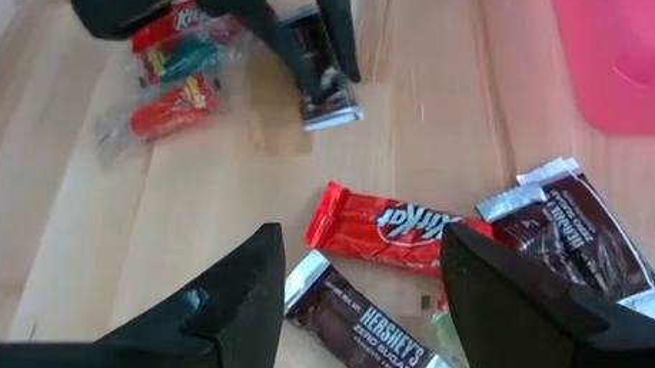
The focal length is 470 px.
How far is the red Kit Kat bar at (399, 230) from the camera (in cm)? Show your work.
Physical size: about 2.9 cm
Edge pixels: (391, 264), (407, 203)
Size in pixels = sqrt((407 - 391)^2 + (264 - 203)^2) = 63 px
Depth = focal length * physical size / size in pixels = 470 * 2.9 / 63 = 21.6 cm
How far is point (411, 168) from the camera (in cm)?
23.8
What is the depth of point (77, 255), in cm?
22.7
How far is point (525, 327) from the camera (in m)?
0.07
